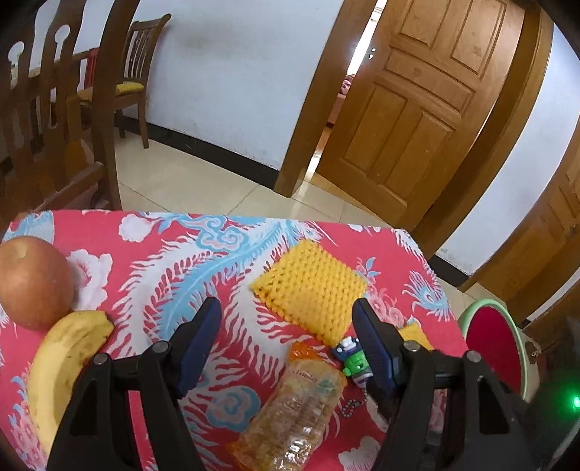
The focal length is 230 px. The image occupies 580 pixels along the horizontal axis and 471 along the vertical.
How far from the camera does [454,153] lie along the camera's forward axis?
96.2 centimetres

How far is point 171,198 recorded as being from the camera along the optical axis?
3.344 feet

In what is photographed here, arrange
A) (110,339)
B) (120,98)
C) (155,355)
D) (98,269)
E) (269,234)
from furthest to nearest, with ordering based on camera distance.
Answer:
1. (120,98)
2. (269,234)
3. (98,269)
4. (110,339)
5. (155,355)

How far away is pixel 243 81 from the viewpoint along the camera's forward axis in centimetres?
94.1

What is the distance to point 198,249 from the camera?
7.68 inches

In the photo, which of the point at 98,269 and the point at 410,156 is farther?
the point at 410,156

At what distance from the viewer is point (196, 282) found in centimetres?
17.2

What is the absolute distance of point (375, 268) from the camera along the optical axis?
0.819 ft

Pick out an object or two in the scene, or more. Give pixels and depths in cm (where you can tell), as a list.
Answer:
- banana [62, 367]
- crumpled clear plastic bottle [292, 415]
- apple [32, 282]
- bead chain [353, 361]
- door [422, 107]: 96.6 cm

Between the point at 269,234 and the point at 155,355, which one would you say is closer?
the point at 155,355

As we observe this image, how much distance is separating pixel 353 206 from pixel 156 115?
57.79 inches

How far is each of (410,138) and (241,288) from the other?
1.319 metres

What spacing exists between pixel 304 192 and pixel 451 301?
1124 mm

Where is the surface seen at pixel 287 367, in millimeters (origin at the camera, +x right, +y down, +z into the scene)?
(-2, 89, 136)

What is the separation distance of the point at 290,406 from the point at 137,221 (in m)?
0.209

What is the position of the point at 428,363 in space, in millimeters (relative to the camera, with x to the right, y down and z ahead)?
(49, 45, 61)

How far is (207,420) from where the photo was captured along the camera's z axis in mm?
102

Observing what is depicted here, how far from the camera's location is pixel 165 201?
995mm
